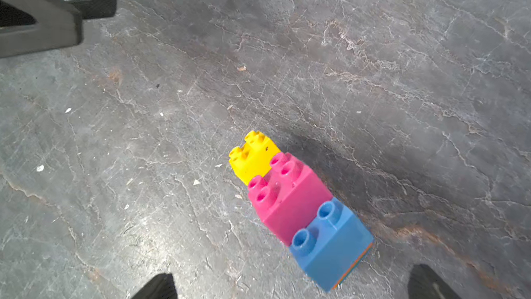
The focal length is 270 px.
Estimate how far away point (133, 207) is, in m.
0.25
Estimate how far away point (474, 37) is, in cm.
24.5
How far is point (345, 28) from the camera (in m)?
0.27
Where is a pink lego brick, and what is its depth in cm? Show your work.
Pixel: (288, 194)
Endpoints: (262, 221), (312, 170)
Span in pixels = sqrt((312 - 262)**2 + (221 - 170)**2) = 71 px
True span ~ 3.1 cm
Distance from the camera = focal length * true span / span in pixels = 270 * 3.1 / 71 = 11.8 cm
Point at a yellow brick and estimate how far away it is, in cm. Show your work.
Pixel: (250, 157)
Endpoints: (236, 175), (270, 139)
Span in pixels = sqrt((270 - 236)**2 + (175 - 139)**2) = 50 px
True span ~ 3.2 cm
Distance from the camera = focal length * true span / span in pixels = 270 * 3.2 / 50 = 17.3 cm
